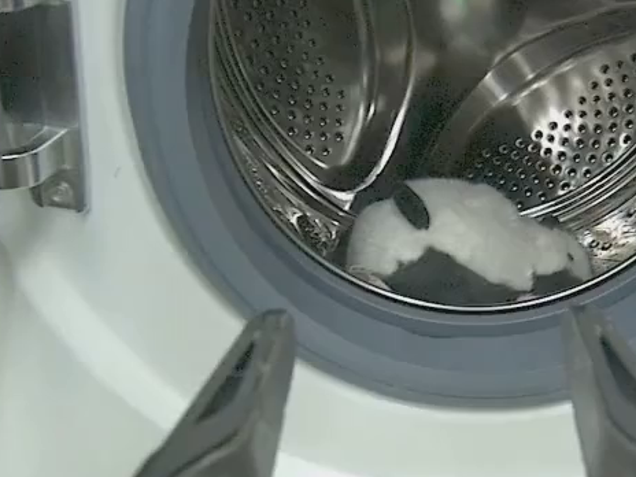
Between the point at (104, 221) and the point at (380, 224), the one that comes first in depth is the point at (104, 221).
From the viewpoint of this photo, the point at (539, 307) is 43.9 cm away.
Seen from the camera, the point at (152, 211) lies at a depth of 37.9 cm.
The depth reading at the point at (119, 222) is 38.4 cm.
